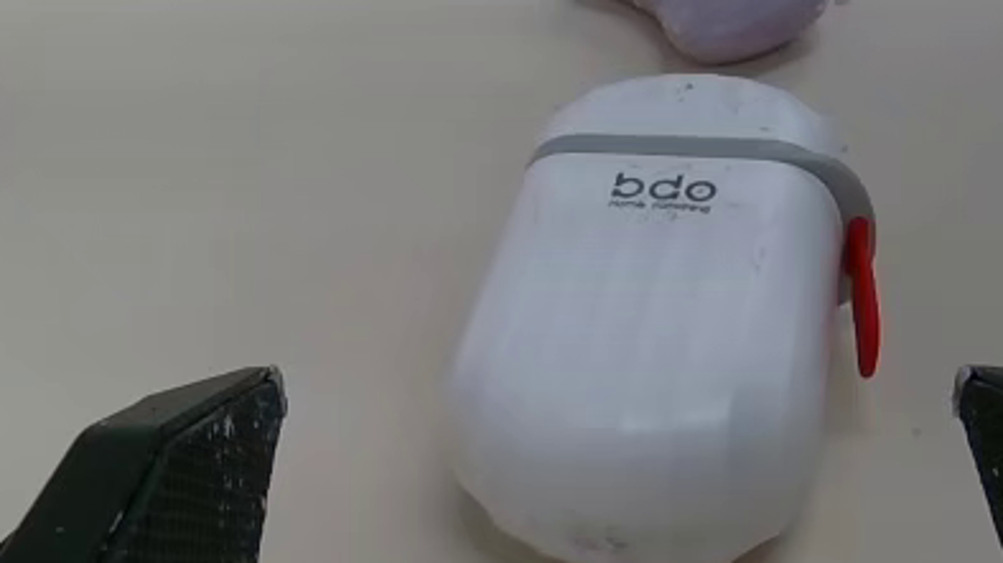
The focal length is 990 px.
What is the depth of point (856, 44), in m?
0.27
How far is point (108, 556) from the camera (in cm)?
6.5
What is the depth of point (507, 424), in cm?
14.8
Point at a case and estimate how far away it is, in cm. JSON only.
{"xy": [665, 347], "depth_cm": 15.1}
